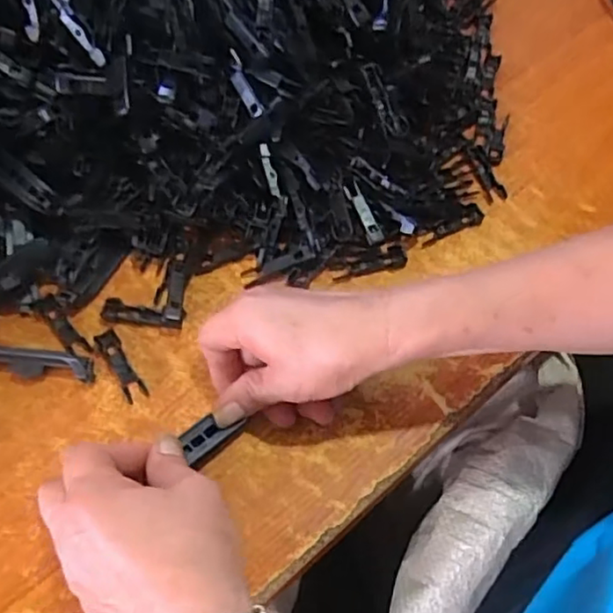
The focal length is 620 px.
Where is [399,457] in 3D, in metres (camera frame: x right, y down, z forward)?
(0.058, 0.093, 0.373)

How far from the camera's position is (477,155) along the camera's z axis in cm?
49.7

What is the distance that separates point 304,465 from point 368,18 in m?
0.323

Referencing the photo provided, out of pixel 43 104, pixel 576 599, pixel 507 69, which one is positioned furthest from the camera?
pixel 507 69

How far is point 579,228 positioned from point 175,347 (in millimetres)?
313

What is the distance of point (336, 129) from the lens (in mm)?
472

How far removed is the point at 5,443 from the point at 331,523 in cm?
20.3

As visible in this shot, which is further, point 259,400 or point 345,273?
point 345,273

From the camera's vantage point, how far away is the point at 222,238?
46.1 cm

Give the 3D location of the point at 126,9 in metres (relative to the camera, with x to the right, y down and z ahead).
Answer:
(-0.118, -0.195, 0.426)

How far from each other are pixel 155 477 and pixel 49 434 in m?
0.094

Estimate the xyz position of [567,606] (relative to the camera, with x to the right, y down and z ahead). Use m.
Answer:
(0.141, 0.162, 0.318)

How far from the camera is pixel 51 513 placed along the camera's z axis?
31.5 cm

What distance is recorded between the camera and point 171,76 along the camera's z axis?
16.90 inches

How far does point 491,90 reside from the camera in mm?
538

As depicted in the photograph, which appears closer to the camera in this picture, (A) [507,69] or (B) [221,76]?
(B) [221,76]

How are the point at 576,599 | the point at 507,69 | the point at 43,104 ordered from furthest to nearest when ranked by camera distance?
the point at 507,69
the point at 43,104
the point at 576,599

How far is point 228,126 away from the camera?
44.1 cm

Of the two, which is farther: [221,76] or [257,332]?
[221,76]

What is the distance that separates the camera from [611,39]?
58.7 centimetres

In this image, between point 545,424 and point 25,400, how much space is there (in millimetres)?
366

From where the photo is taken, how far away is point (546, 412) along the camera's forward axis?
46.4 centimetres

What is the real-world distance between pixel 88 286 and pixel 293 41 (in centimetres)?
22.2
